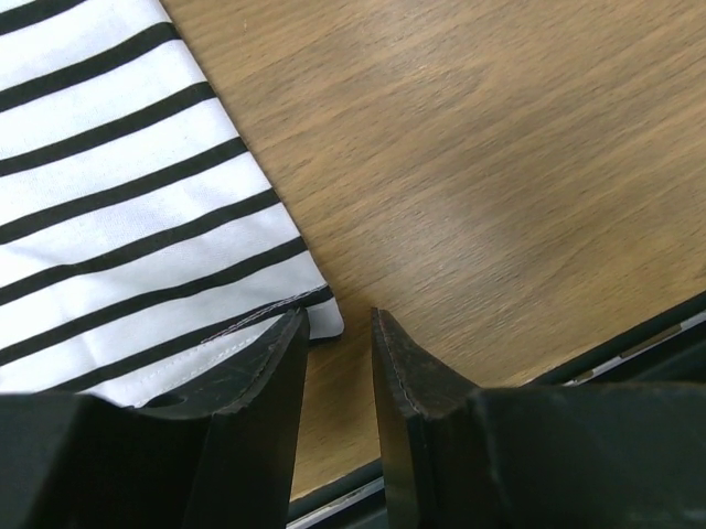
Could you work out how far sideways the hand needs to shift to line up with the striped cloth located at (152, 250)? Give it in inches.
left: 2.5
How far in front of the tool tip does the striped cloth sit along the gripper's pointing direction, ignoring sideways offset? Give it in inches. Number only.
0.6
